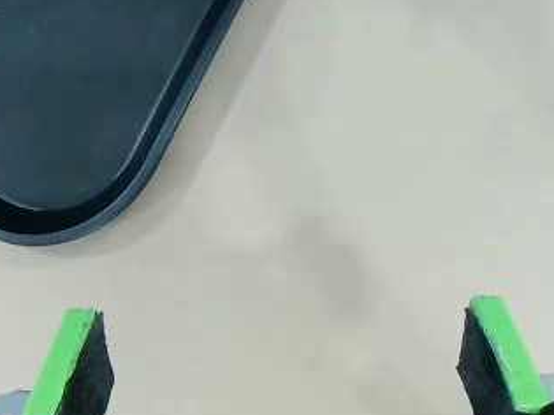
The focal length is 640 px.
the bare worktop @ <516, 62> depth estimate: 0.25 m
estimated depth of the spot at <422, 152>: 0.25 m
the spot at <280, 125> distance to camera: 0.25 m
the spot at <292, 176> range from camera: 0.25 m
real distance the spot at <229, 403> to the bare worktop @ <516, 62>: 0.18 m
